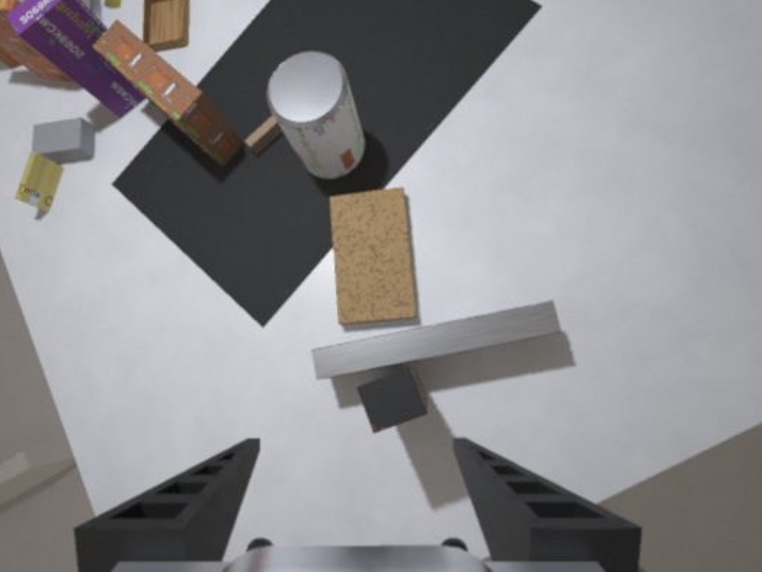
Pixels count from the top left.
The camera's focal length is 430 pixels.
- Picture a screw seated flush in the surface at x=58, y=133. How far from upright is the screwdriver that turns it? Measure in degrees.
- 0°
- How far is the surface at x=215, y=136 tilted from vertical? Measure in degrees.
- 0°
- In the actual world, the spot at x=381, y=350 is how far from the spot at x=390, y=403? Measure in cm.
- 8.9 centimetres
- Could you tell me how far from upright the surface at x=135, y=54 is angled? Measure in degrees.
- 90°
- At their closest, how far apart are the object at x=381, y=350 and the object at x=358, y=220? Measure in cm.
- 1.5 centimetres
